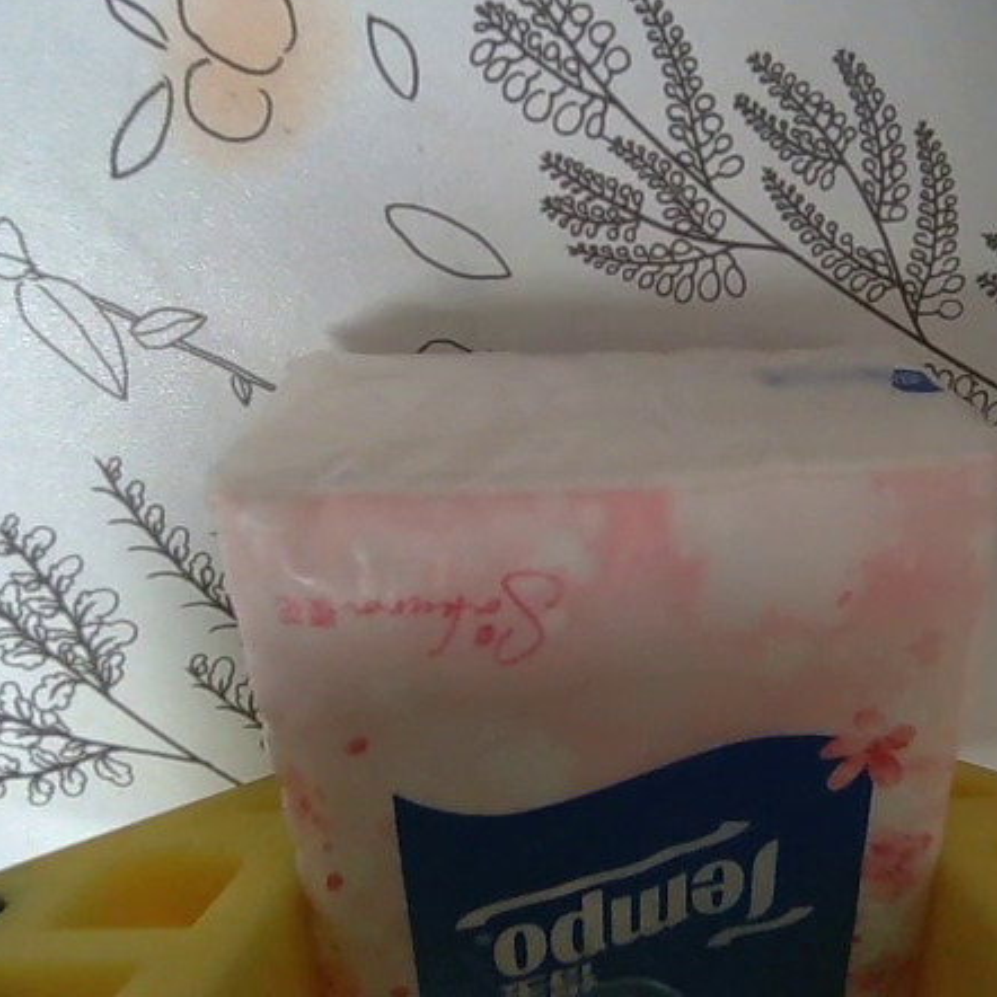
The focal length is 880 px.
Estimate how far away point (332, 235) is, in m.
0.073
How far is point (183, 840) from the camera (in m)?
0.071
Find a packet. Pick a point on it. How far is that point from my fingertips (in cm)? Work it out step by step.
Where the fingertips would meet: at (617, 790), depth ~ 9.3 cm
Packet: at (607, 630), depth ~ 5.5 cm
Ahead = object depth - fingertip depth = 5.5 - 9.3 = -3.8 cm
Right of the fingertips ~ -0.1 cm
Down from the fingertips ~ -2.5 cm
Straight-line distance = sqrt(ahead**2 + right**2 + down**2) = sqrt((-3.8)**2 + (-0.1)**2 + (-2.5)**2) = 4.5 cm
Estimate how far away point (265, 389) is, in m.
0.078
